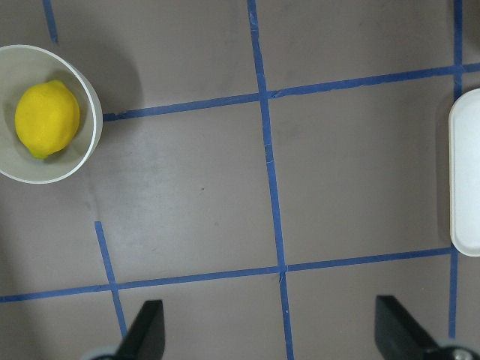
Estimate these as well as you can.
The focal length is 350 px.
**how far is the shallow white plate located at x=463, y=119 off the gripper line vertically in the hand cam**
Up by 0.102 metres

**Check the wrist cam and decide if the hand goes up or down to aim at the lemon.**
Up

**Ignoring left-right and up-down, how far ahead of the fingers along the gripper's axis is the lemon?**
0.238 metres

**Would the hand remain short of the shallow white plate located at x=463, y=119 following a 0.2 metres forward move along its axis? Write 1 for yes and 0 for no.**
1

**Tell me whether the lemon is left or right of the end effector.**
Left

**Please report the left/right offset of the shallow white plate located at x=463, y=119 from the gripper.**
Right by 0.263 metres

